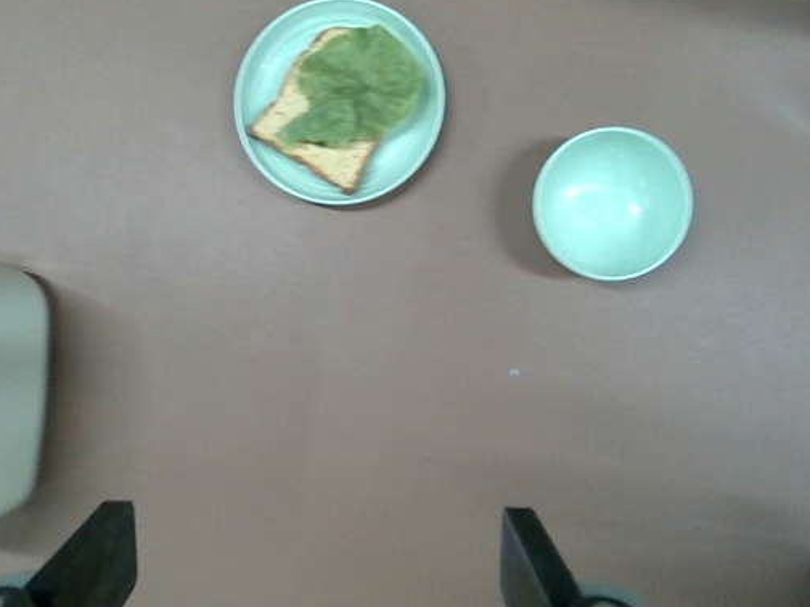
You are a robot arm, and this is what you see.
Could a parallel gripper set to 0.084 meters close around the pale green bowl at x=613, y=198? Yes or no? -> No
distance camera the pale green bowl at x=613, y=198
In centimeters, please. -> 58.5 centimeters
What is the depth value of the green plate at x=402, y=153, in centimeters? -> 60.0 centimeters
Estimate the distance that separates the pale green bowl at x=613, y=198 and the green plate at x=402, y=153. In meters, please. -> 0.203 meters
